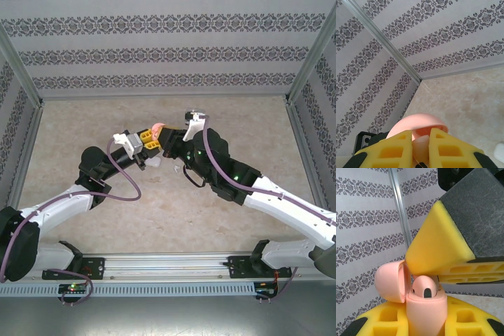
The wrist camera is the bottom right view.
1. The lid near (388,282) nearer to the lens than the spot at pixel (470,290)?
yes
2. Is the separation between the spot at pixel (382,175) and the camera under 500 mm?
no
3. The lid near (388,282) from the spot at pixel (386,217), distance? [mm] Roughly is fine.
Estimated: 729 mm.
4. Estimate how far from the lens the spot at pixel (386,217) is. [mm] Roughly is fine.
I'd estimate 751 mm.
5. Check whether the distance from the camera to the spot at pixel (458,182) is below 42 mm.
no
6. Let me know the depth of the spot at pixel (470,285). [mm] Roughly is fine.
Its depth is about 734 mm.
